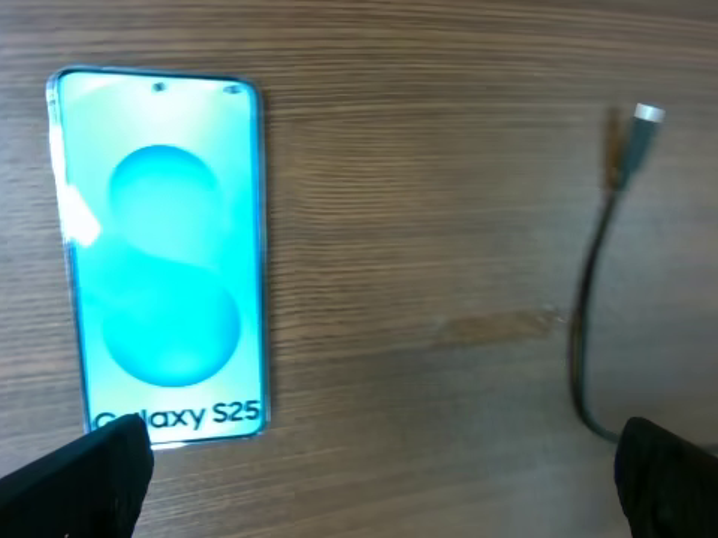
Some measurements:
Input: Give the depth of the phone relative to the camera. Give it in inches. Round it. Format: JSON
Output: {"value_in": 7}
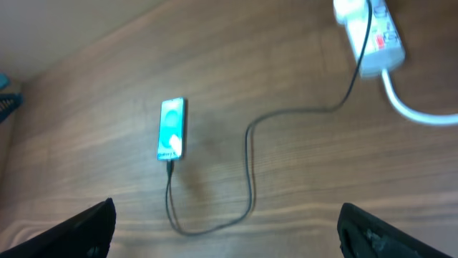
Input: Give the depth of the phone relative to the camera. Give it in inches. Round it. Format: JSON
Output: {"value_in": 21}
